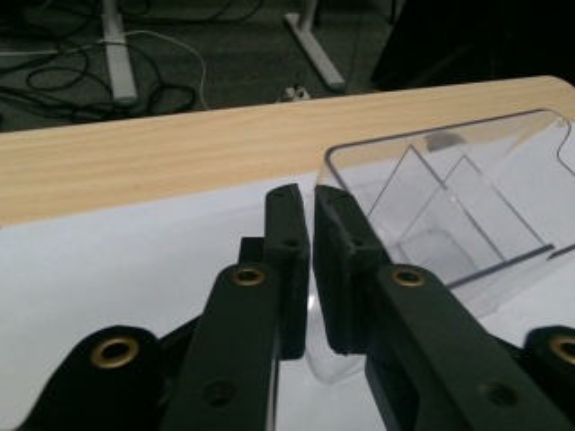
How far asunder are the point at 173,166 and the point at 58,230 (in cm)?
9.2

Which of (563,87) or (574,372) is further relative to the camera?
(563,87)

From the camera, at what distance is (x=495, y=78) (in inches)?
47.57

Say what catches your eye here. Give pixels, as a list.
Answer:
- organizer (477,205)

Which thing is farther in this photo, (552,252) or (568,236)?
(568,236)

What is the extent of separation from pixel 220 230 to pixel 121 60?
1.282 m

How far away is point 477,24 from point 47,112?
1292mm

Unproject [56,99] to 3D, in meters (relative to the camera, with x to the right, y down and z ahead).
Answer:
(-0.705, -0.354, 1.169)

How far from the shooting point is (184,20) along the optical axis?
152.7 cm

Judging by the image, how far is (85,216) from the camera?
0.217 m

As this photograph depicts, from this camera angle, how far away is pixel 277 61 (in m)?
1.476

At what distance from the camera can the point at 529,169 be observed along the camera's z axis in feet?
0.632

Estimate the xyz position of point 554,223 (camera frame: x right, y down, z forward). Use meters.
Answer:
(0.125, 0.004, 0.184)

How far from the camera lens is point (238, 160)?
0.957 ft

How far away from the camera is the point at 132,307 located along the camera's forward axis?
0.191 m

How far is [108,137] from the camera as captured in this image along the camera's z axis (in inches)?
11.07

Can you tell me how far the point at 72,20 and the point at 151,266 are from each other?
5.236ft

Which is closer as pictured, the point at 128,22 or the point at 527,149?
the point at 527,149
